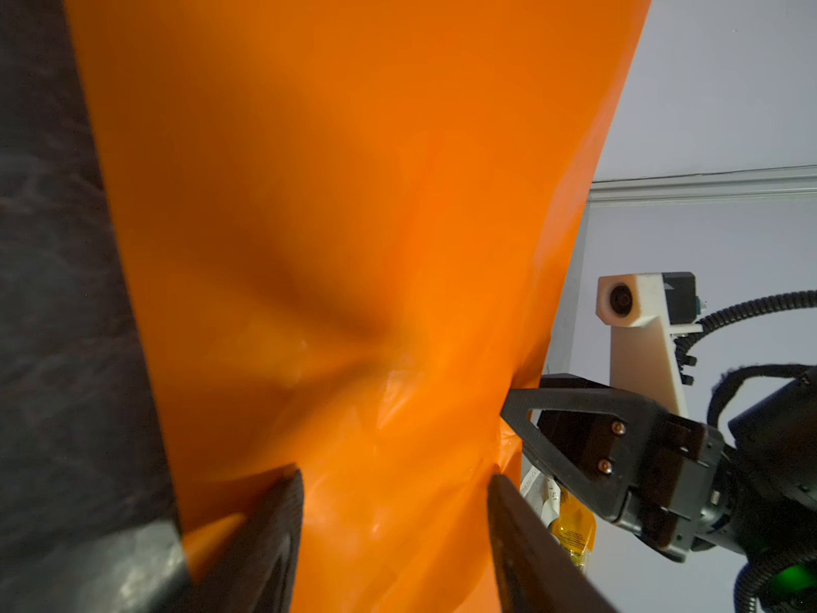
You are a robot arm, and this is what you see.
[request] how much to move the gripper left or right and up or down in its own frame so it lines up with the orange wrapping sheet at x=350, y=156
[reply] left 0.2 inches and up 3.2 inches
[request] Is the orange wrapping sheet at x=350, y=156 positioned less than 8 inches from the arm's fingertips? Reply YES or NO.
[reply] YES
